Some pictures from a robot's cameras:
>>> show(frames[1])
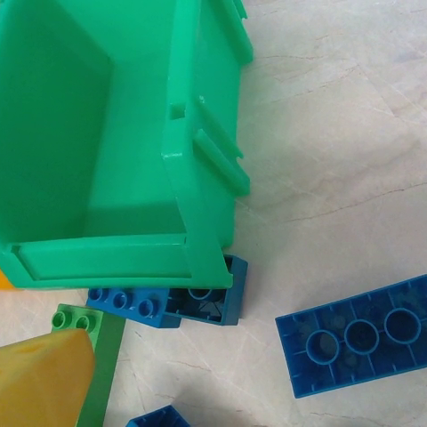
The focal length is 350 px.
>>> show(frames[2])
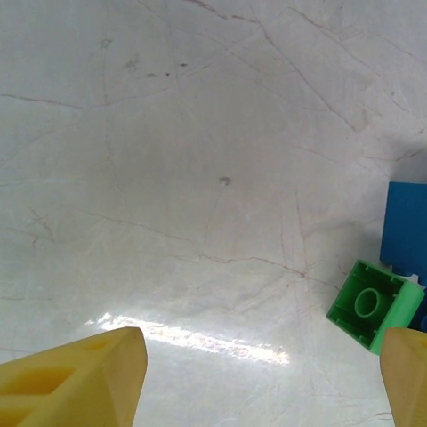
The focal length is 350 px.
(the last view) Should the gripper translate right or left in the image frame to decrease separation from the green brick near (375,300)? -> right
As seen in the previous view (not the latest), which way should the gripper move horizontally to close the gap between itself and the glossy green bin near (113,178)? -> left
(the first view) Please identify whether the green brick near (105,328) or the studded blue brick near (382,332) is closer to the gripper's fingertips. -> studded blue brick
